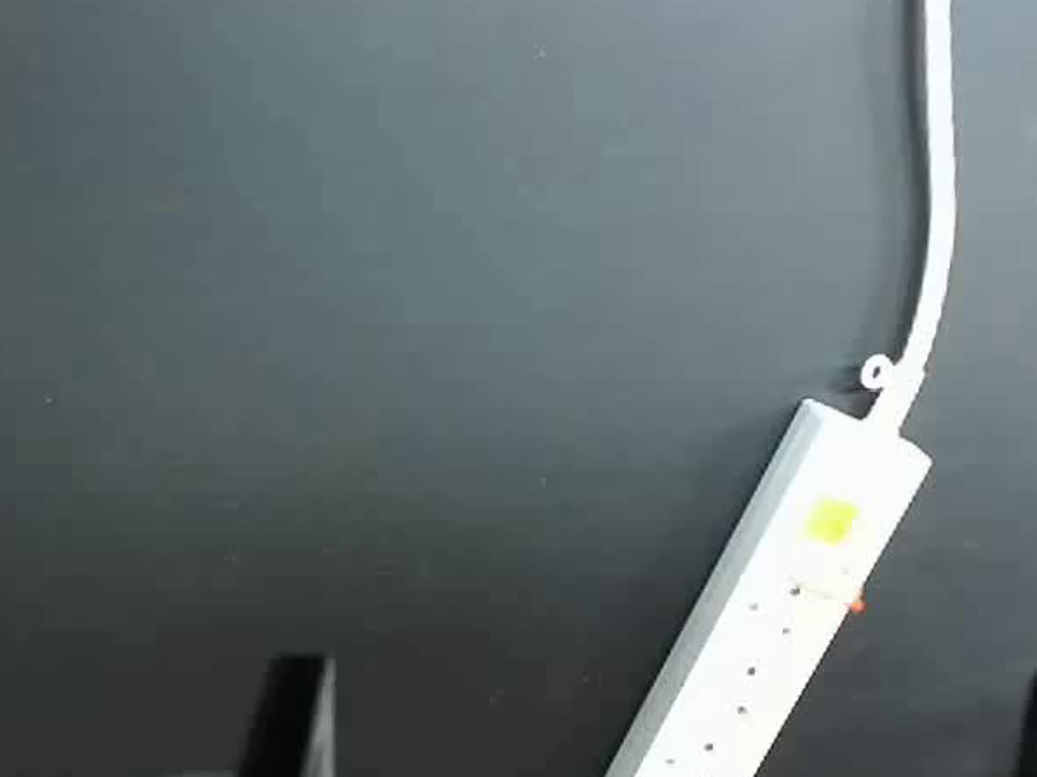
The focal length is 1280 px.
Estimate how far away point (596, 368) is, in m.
0.56
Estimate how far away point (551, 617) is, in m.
0.60
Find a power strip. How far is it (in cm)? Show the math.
Location: (840, 479)
Edges: (662, 669), (780, 730)
Apparent size = √((780 − 662)² + (730 − 669)²) = 133 px
True size ≈ 5.9 cm
Distance from the camera = focal length × true size ÷ apparent size = 1280 × 5.9 ÷ 133 = 56.8 cm
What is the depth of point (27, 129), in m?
0.52
